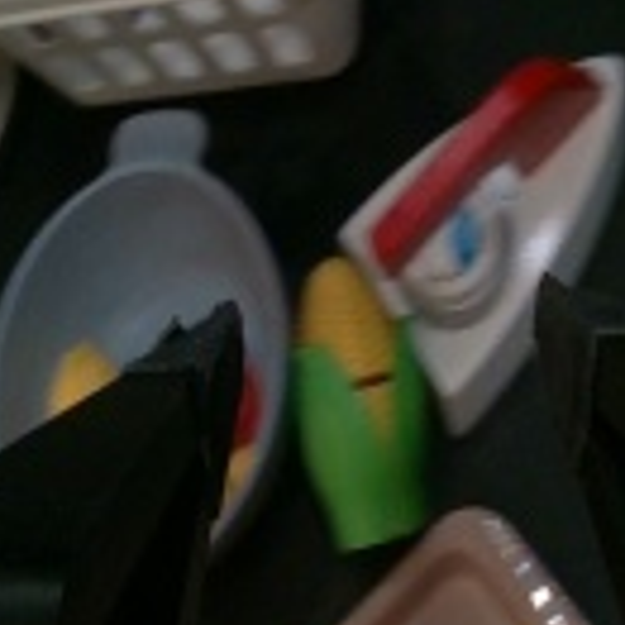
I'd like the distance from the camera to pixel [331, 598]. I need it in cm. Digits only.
29.0
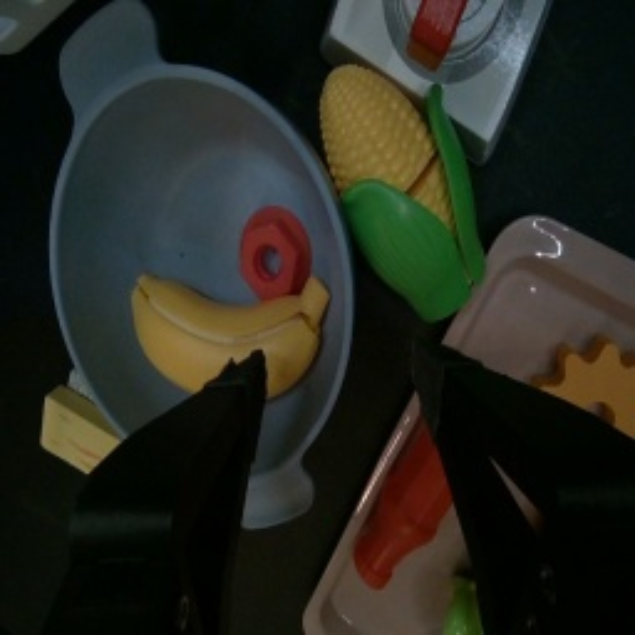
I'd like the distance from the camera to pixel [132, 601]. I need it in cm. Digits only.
6.6
